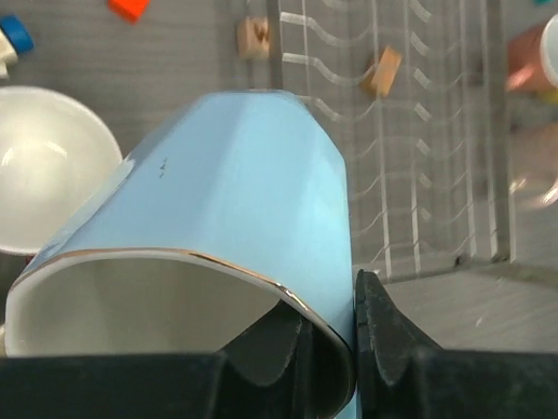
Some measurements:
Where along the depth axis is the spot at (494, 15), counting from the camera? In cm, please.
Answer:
around 60.4 cm
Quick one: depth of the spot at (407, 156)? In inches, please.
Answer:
around 21.8 in
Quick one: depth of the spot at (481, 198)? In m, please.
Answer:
around 0.599 m
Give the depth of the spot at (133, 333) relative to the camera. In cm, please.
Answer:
around 15.2 cm
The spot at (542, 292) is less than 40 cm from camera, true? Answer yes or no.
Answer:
no
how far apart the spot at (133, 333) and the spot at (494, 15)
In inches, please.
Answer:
around 25.2 in
